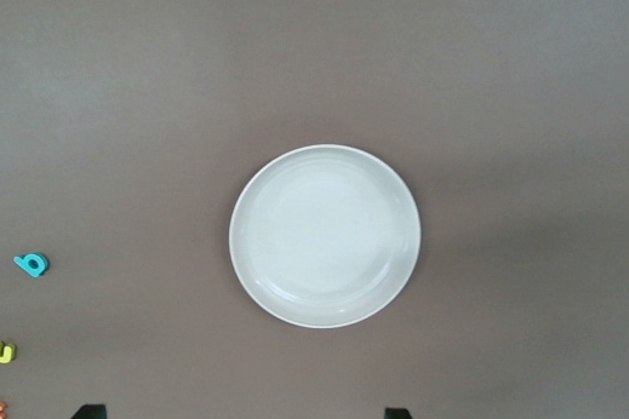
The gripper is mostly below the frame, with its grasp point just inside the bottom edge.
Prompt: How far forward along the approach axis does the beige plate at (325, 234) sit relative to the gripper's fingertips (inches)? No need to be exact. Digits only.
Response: 14

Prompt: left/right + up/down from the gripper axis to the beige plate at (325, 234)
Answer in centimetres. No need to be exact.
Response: right 6; up 3

